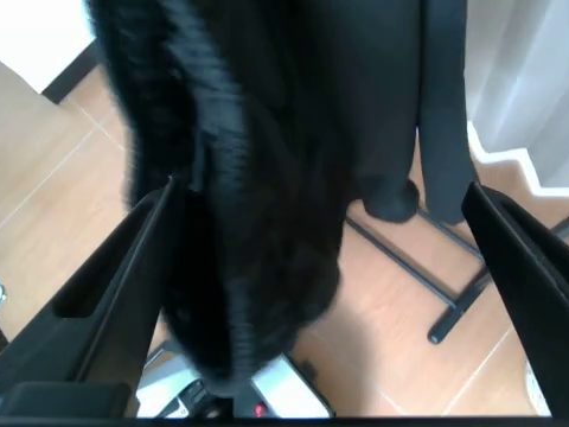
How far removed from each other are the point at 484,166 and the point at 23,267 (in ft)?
5.584

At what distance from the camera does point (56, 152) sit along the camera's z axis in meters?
1.648

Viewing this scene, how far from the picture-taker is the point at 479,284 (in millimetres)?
1061

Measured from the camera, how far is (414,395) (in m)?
1.067

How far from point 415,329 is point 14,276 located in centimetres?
146.4

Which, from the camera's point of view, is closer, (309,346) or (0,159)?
(309,346)

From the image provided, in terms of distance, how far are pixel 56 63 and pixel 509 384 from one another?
197.5 centimetres

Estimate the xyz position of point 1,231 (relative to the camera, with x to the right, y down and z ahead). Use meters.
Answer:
(-1.129, 0.074, 1.568)

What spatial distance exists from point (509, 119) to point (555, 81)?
0.566 feet

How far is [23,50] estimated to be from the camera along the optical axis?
58.57 inches

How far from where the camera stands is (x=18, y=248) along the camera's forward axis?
1528 millimetres

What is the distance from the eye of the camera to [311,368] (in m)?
1.139

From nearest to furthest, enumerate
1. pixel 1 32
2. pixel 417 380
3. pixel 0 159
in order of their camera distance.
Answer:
pixel 417 380
pixel 1 32
pixel 0 159

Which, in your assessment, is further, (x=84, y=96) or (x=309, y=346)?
(x=84, y=96)

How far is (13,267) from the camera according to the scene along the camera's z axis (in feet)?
4.937

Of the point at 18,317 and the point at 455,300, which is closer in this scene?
the point at 455,300

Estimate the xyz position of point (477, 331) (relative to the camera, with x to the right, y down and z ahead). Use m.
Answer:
(0.550, 0.337, 1.076)

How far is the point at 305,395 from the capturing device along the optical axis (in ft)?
2.931

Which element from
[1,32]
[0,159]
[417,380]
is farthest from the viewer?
[0,159]

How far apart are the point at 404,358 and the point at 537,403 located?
0.334m

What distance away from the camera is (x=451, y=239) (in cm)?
117.1

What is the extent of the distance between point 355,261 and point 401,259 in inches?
5.64

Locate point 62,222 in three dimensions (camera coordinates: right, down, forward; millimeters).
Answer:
(-865, 35, 1528)
